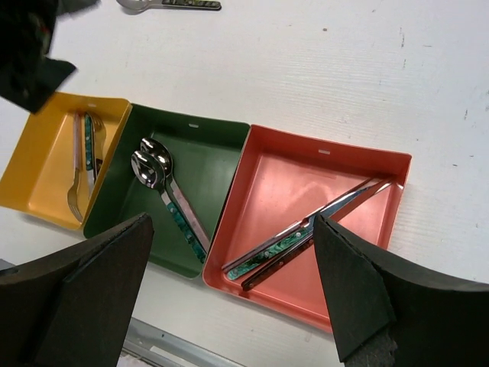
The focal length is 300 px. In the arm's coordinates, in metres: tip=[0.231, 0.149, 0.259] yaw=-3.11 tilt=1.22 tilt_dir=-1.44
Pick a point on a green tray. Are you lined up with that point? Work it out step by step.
Green tray: pixel (204, 147)
Where the gripper would land if lowered vertically: (290, 260)
Offset right in the picture ≈ -0.121 m
Offset up in the picture ≈ 0.167 m
Picture right, in the arm's axes = (cos(yaw), sin(yaw)) = (cos(-3.11), sin(-3.11)) = (-1.000, -0.032)
Picture up, in the arm's axes = (-sin(yaw), cos(yaw)) = (0.032, -1.000)
Move = offset right × picture right + offset up × picture up = -0.121 × (-1.000, -0.032) + 0.167 × (0.032, -1.000) = (0.126, -0.163) m
Goal = tip + move = (0.231, 0.149) + (0.126, -0.163) = (0.357, -0.014) m
Distance to move = √(0.126² + (-0.163)²) = 0.206 m
Lined up (within 0.02 m)? 0.206 ≥ 0.02, so no
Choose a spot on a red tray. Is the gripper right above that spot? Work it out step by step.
Red tray: pixel (289, 173)
Where the gripper would land if lowered vertically: (290, 260)
Offset right in the picture ≈ 0.003 m
Offset up in the picture ≈ 0.113 m
Picture right, in the arm's axes = (cos(yaw), sin(yaw)) = (cos(-3.11), sin(-3.11)) = (-1.000, -0.032)
Picture up, in the arm's axes = (-sin(yaw), cos(yaw)) = (0.032, -1.000)
Move = offset right × picture right + offset up × picture up = 0.003 × (-1.000, -0.032) + 0.113 × (0.032, -1.000) = (0.001, -0.113) m
Goal = tip + move = (0.231, 0.149) + (0.001, -0.113) = (0.232, 0.036) m
Distance to move = √(0.001² + (-0.113)²) = 0.113 m
Lined up (within 0.02 m)? 0.113 ≥ 0.02, so no
